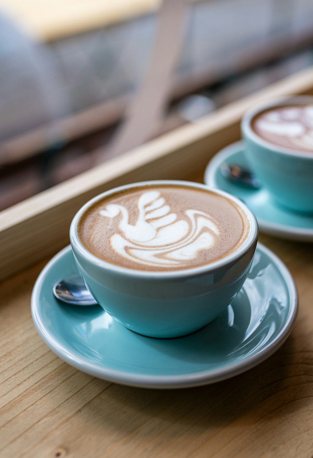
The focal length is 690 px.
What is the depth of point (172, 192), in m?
0.44
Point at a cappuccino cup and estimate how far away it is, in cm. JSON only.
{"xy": [164, 253], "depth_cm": 38.0}
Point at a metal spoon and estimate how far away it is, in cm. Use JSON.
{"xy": [74, 291], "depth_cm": 42.4}
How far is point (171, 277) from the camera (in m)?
0.35
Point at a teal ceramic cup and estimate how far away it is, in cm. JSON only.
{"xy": [167, 287], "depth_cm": 35.7}
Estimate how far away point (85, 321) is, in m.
0.41
